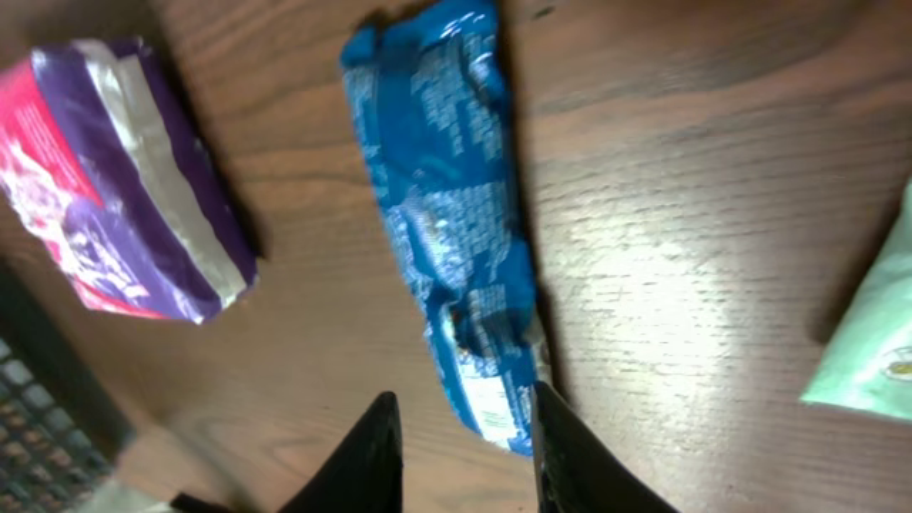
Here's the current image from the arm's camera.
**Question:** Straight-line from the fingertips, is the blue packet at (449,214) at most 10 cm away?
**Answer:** Yep

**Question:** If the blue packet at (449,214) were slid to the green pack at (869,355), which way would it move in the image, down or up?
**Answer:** Down

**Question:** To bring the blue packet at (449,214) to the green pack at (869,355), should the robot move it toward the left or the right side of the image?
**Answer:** Right

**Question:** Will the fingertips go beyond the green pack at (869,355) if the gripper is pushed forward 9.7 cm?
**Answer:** Yep

